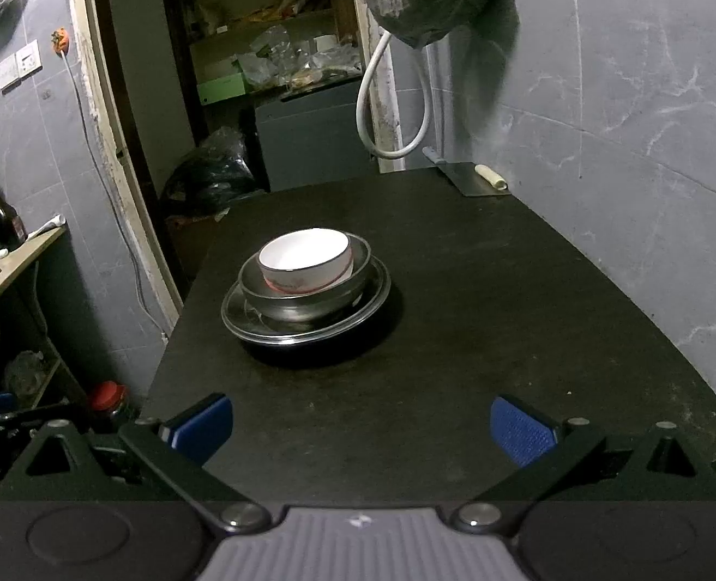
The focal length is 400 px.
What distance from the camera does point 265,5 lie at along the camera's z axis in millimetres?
1674

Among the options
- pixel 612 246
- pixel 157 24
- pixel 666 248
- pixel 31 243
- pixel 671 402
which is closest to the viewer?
pixel 671 402

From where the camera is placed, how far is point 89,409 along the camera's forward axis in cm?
112.2

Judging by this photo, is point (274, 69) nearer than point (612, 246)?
No

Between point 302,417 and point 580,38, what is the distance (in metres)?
0.464

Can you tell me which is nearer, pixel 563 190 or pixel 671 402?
pixel 671 402

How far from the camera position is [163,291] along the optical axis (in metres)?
1.133

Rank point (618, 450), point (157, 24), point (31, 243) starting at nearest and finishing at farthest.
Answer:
1. point (618, 450)
2. point (31, 243)
3. point (157, 24)

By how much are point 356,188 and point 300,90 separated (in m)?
0.819

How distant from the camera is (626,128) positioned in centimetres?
30.7

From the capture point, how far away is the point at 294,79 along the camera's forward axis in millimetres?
1396

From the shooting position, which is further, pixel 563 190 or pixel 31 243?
pixel 31 243

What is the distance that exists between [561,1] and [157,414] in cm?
59.6

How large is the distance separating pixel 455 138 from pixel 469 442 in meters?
0.733

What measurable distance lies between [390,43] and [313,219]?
1.835ft

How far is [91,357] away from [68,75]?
930 mm

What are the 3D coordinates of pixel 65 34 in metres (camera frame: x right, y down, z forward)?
(-0.772, -0.680, 0.690)

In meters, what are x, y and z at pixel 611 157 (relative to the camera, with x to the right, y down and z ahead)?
(0.261, -0.139, 0.344)

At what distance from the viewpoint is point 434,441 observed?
26.3 cm

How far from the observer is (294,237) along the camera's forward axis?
39.7 cm

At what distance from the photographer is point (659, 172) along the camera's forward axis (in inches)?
10.93

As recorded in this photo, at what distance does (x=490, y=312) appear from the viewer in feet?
1.223

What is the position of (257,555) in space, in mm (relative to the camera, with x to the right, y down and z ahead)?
(-14, 35, 45)
